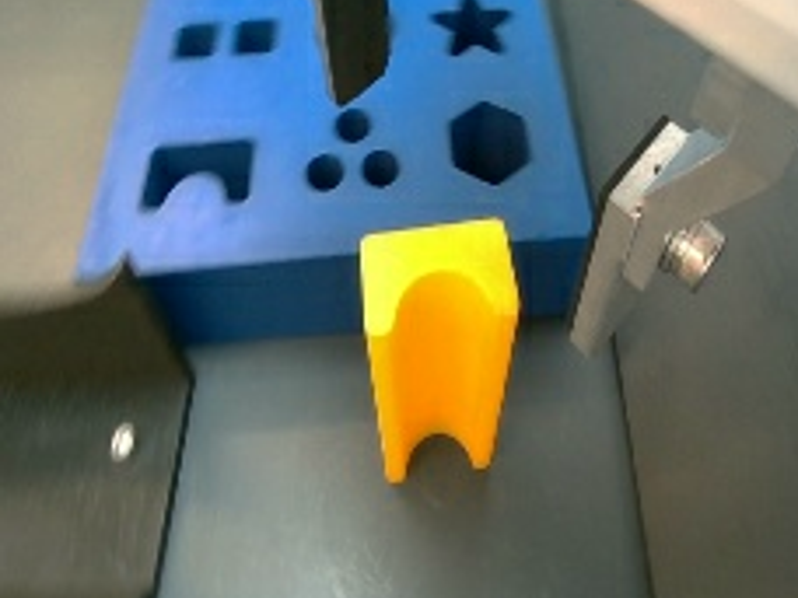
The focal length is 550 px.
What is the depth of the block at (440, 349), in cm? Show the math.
True size ≈ 4.4 cm
Endpoints: (372, 359), (511, 340)
Size in the image = √((511 − 372)² + (359 − 340)²) = 140 px
Distance = focal length × true size / size in the image = 550 × 4.4 / 140 = 17.3 cm
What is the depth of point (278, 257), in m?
0.236
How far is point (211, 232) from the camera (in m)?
0.242
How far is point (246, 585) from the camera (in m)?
0.226
